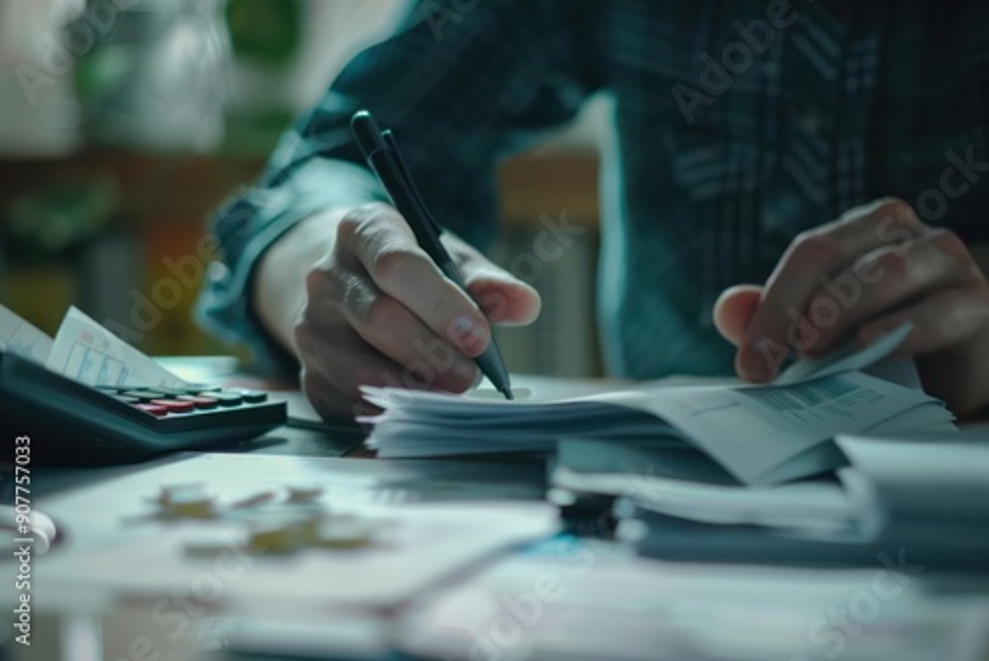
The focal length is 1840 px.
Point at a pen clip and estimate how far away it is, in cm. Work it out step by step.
Pixel: (408, 179)
Endpoints: (384, 129), (438, 234)
Apparent size = √((438 − 384)² + (234 − 129)²) = 118 px
Actual size ≈ 4.8 cm
Depth = focal length × actual size / apparent size = 1840 × 4.8 / 118 = 74.8 cm
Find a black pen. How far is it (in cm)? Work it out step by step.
Pixel: (420, 222)
Endpoints: (359, 111), (511, 398)
Apparent size = √((511 − 359)² + (398 − 111)²) = 325 px
Actual size ≈ 13.2 cm
Depth = focal length × actual size / apparent size = 1840 × 13.2 / 325 = 74.7 cm
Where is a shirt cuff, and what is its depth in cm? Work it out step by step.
Pixel: (258, 238)
Endpoints: (214, 333), (327, 161)
Apparent size = √((327 − 214)² + (333 − 161)²) = 206 px
Actual size ≈ 10.9 cm
Depth = focal length × actual size / apparent size = 1840 × 10.9 / 206 = 97.4 cm
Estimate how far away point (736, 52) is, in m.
1.040
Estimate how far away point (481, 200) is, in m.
1.138
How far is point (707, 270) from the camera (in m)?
1.072
